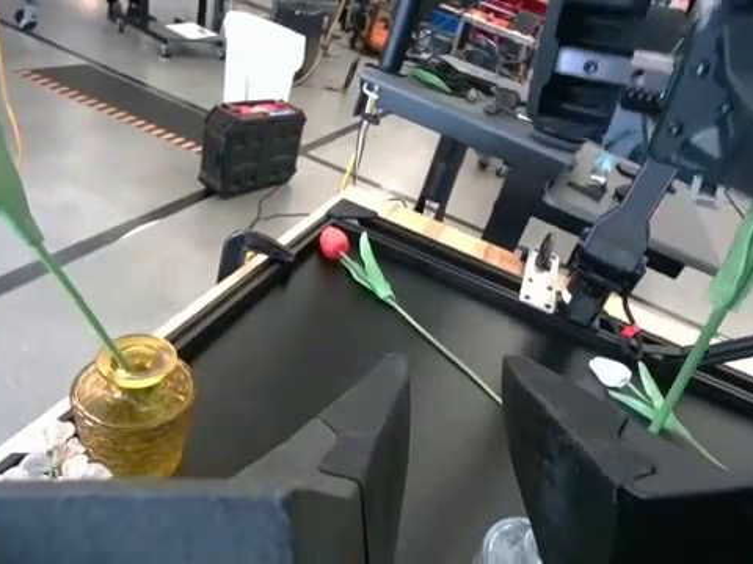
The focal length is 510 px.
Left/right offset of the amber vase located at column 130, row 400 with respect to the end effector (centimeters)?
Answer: 18.7 left
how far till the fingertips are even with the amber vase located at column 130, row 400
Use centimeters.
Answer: 17.5
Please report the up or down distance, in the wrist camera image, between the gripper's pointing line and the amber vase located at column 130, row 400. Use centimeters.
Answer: 11.9 down
